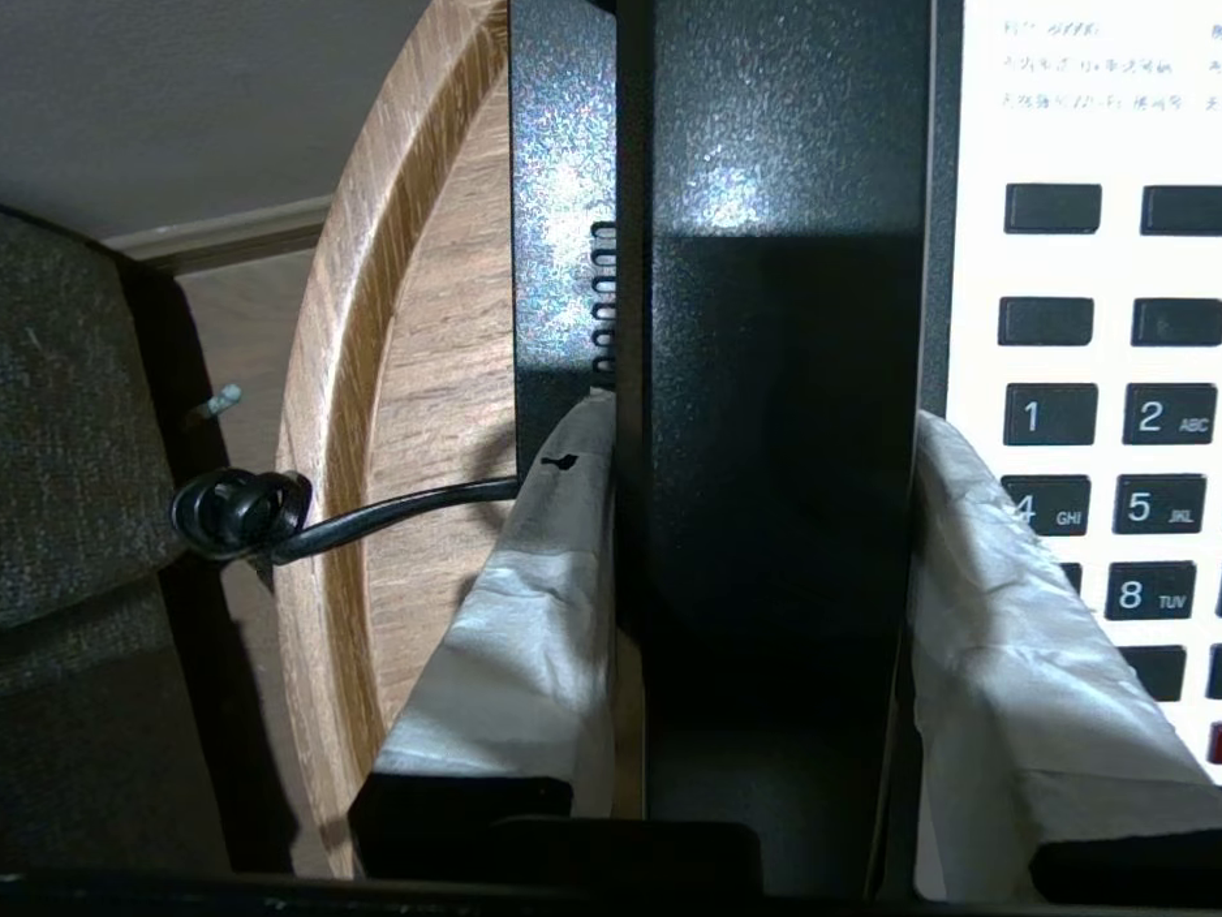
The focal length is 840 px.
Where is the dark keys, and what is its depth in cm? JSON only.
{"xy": [1156, 508], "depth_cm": 13.9}
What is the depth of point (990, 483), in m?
0.112
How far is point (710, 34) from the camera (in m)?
0.095
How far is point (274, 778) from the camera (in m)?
0.780
